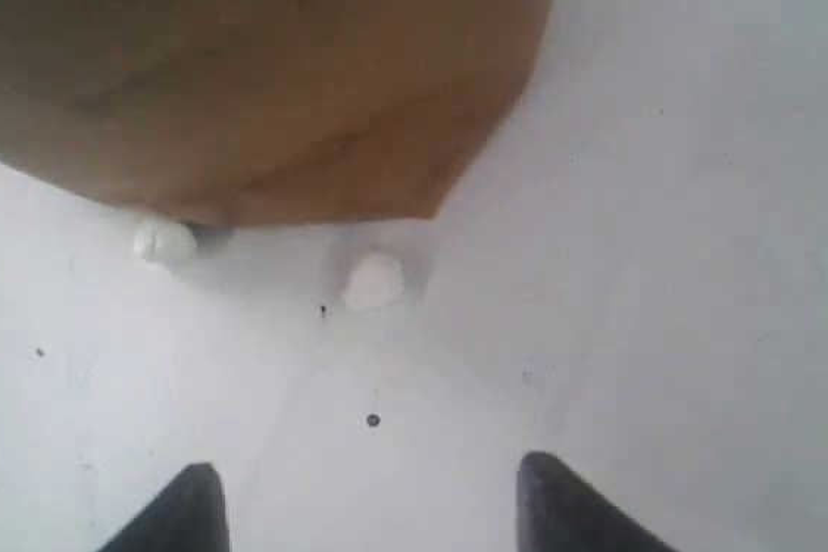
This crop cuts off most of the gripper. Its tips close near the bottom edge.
required lateral move for the bag at [199, 111]: left
Vertical direction from the gripper's centerline to the bag at [199, 111] in wrist view: up
the bag at [199, 111] forward distance from tips along the tool axis: 3.2 inches
